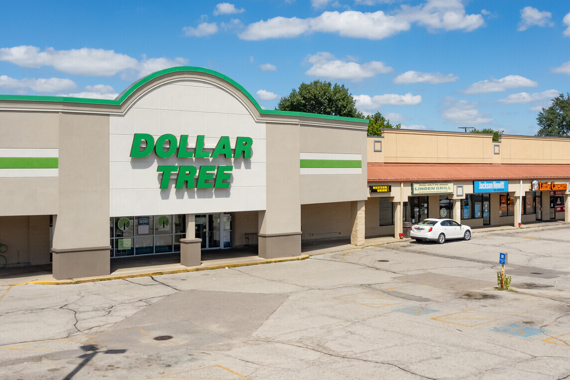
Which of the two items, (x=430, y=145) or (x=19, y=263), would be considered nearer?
(x=19, y=263)

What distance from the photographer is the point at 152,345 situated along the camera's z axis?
15962 mm

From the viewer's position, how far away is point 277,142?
31150 millimetres

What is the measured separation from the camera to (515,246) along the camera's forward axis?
35.8m

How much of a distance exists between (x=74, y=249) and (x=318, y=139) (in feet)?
47.3

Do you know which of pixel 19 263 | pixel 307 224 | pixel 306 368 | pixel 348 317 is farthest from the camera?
pixel 307 224

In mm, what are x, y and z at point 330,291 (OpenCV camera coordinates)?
(1784, 3931, 23152)

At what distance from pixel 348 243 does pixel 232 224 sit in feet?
25.5

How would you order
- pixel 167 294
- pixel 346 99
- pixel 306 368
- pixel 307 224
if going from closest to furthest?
pixel 306 368 < pixel 167 294 < pixel 307 224 < pixel 346 99

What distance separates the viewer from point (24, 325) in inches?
712

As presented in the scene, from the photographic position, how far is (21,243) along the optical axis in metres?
28.5

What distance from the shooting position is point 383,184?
37044mm

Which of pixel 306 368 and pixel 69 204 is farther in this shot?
pixel 69 204

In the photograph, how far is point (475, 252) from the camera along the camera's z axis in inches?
1322

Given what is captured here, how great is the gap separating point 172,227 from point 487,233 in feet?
74.2

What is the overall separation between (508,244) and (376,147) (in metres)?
10.3

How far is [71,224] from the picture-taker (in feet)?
83.6

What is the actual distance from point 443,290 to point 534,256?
1156cm

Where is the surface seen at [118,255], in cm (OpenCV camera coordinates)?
(-884, 348, 3155)

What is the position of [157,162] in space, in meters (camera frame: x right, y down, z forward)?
(-5.91, -1.31, 27.43)

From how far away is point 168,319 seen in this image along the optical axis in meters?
18.8

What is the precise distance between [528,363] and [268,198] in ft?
60.9

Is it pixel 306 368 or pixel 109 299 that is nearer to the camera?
pixel 306 368
